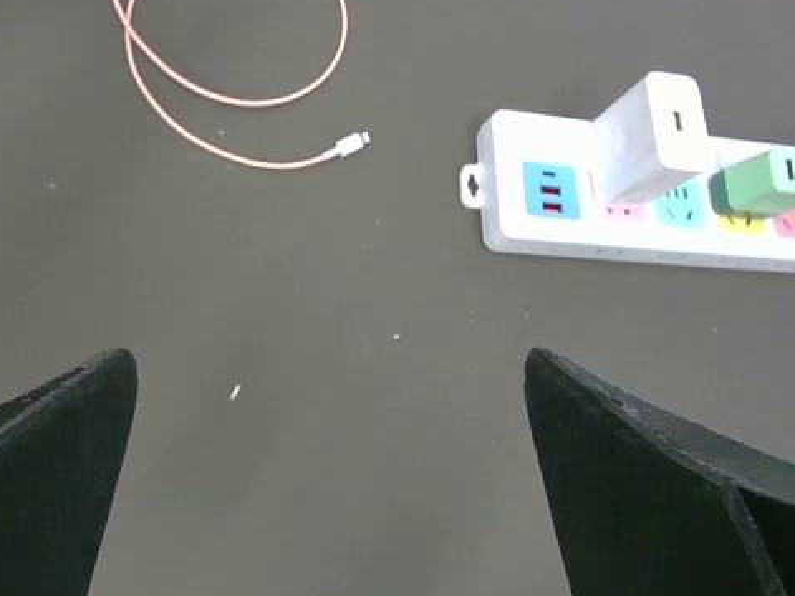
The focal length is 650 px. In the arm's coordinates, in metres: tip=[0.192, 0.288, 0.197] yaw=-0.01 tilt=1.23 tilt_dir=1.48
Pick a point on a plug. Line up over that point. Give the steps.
Plug: pixel (656, 139)
Spot straight below the gripper: (254, 440)
Gap right in the picture ≈ 0.184 m
Gap up in the picture ≈ 0.140 m
Picture right, in the arm's axes = (cos(yaw), sin(yaw)) = (cos(-0.01), sin(-0.01)) = (1.000, -0.010)
Picture up, in the arm's axes = (-sin(yaw), cos(yaw)) = (0.010, 1.000)
Move = gap right × picture right + gap up × picture up = 0.184 × (1.000, -0.010) + 0.140 × (0.010, 1.000) = (0.185, 0.138) m
Target = tip + move = (0.192, 0.288) + (0.185, 0.138) = (0.377, 0.426) m
Length of the move = √(0.185² + 0.138²) = 0.231 m
Lined up to begin with (within 0.02 m)? 0.231 ≥ 0.02, so no
